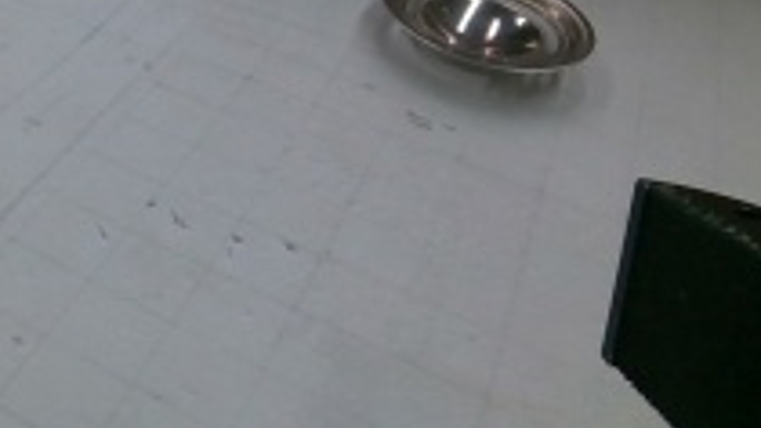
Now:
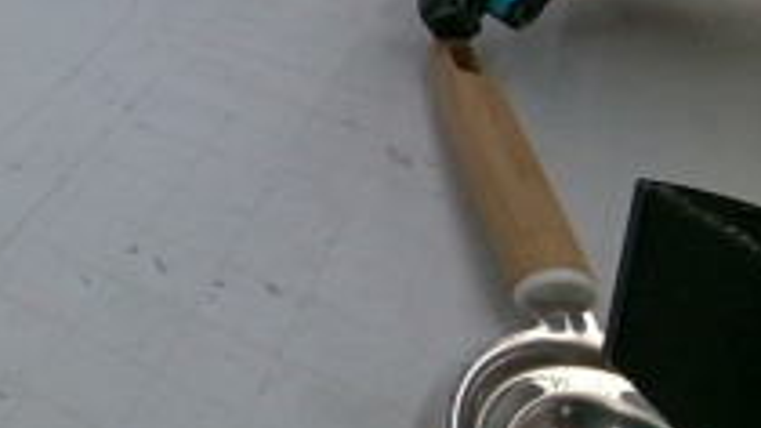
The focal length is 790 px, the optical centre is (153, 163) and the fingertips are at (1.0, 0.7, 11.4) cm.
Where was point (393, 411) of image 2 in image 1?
[407, 365]
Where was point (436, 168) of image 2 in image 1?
[455, 132]
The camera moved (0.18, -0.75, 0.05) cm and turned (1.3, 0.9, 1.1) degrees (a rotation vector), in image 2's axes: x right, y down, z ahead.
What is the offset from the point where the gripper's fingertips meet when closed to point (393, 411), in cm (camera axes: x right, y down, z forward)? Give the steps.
Match in image 1: (407, 365)
Lens distortion: small
Without the rotation = (407, 365) rotated by (-1.3, -0.9, -1.1) degrees = (399, 378)
Parallax in y = 378 − 411 = -33 px
Pixels from centre = 378 − 163 = 215 px
Depth = (focal length × move down − pixels from centre × move ahead) ÷ parallax = (790 × (-0.75) − 215 × 0.05) ÷ (-33) = (-592.5 − 10.75) ÷ (-33) = -603.25 ÷ (-33) = 18.3 cm
Right of the camera = (x − centre x) × depth ÷ focal length = (393 − 153) × 18.3 ÷ 790 = 5.6 cm
Down from the camera = (y − centre y) × depth ÷ focal length = (411 − 163) × 18.3 ÷ 790 = 5.7 cm
From the fingertips = (right, down, depth) − fingertips = (5.6, 5.7, 18.3) − (1.0, 0.7, 11.4) = (4.6, 5.0, 6.9) cm
Would the fingertips close on that exact spot? no
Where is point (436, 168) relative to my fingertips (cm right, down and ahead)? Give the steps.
Match in image 1: (455, 132)
Lens distortion: small
Without the rotation = (455, 132) rotated by (-1.3, -0.9, -1.1) degrees = (440, 144)
Parallax in y = 144 − 168 = -24 px
Pixels from centre = 144 − 163 = -19 px
Depth = (focal length × move down − pixels from centre × move ahead) ÷ parallax = (790 × (-0.75) − (-19) × 0.05) ÷ (-24) = (-592.5 − (-0.95)) ÷ (-24) = -591.55 ÷ (-24) = 24.6 cm
Right of the camera = (x − centre x) × depth ÷ focal length = (436 − 153) × 24.6 ÷ 790 = 8.8 cm
Down from the camera = (y − centre y) × depth ÷ focal length = (168 − 163) × 24.6 ÷ 790 = 0.2 cm
From the fingertips = (right, down, depth) − fingertips = (8.8, 0.2, 24.6) − (1.0, 0.7, 11.4) = (7.8, -0.5, 13.2) cm
Would the fingertips close on that exact spot? no
